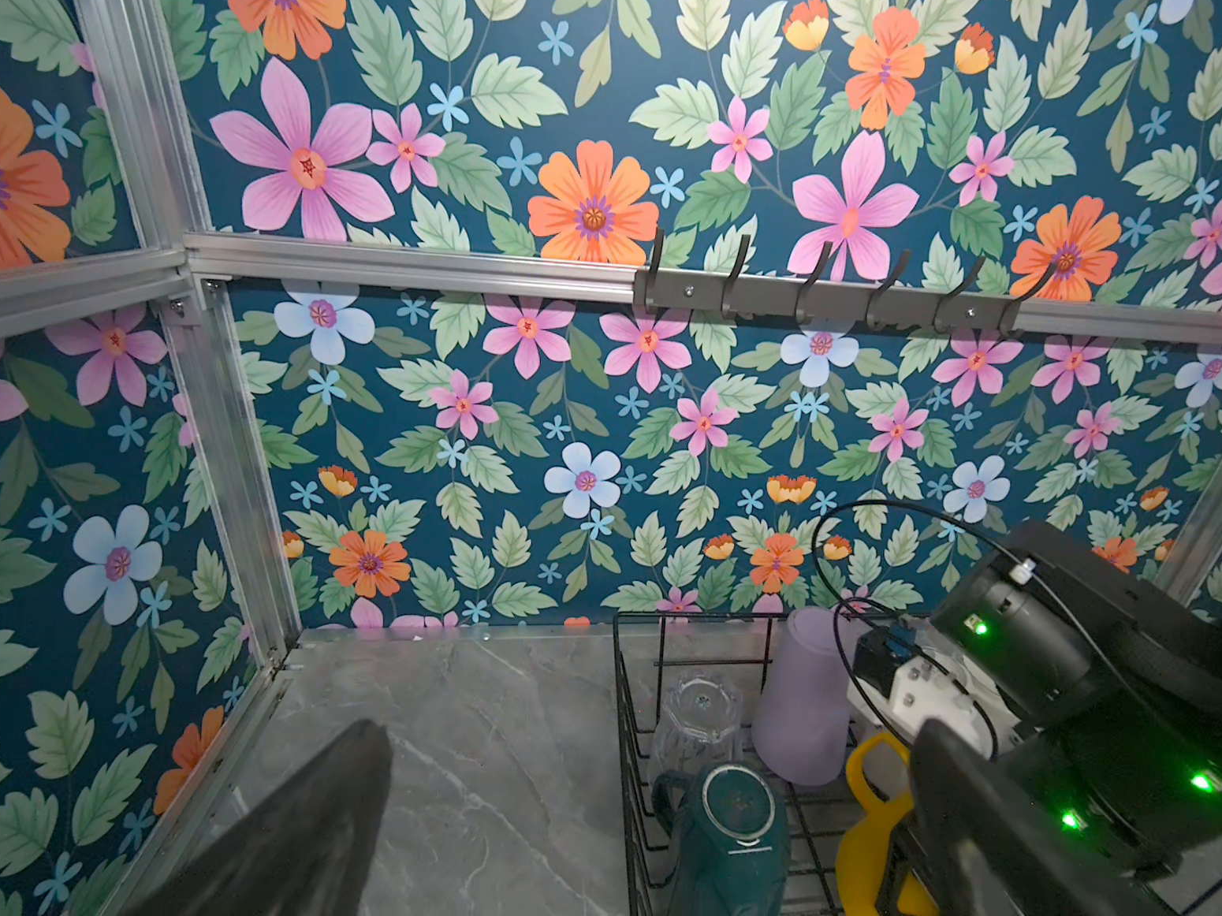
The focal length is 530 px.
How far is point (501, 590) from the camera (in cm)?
63.3
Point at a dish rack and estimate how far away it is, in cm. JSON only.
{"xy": [647, 634], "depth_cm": 65.7}
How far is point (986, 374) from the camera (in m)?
0.618
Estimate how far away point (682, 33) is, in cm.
43.8
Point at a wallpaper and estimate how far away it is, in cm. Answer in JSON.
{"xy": [85, 631], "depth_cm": 39.1}
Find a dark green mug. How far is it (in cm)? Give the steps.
Location: (726, 822)
Edge pixels: (671, 846), (788, 836)
Apparent size = √((788 - 671)² + (846 - 836)²) = 117 px
Physical size ≈ 7.4 cm
Distance from the camera = focal length × physical size / apparent size = 530 × 7.4 / 117 = 33.5 cm
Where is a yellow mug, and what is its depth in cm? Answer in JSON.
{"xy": [868, 839], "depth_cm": 31.2}
